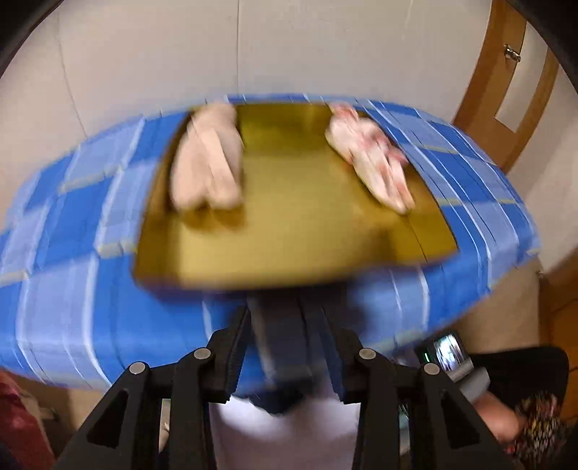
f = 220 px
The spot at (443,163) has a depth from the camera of 316 mm.
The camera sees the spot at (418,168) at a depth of 291 mm.
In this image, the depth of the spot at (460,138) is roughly 411 mm.
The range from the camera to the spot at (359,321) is 180 mm.
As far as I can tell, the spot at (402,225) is 211 mm from the camera.
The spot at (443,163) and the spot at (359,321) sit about 351 mm from each other.
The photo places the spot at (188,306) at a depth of 166 mm.
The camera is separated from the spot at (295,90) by 391 mm.
